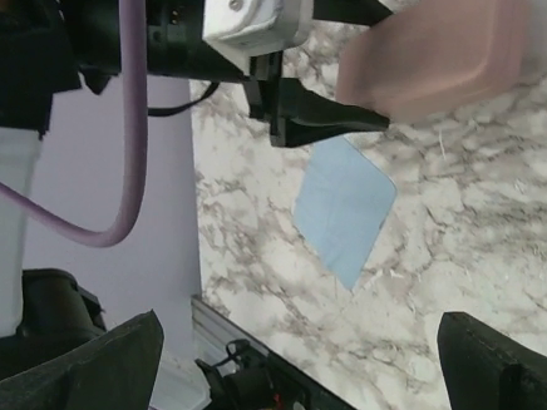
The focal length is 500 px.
measured fingertip distance to the light blue cloth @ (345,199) = 38.7 centimeters
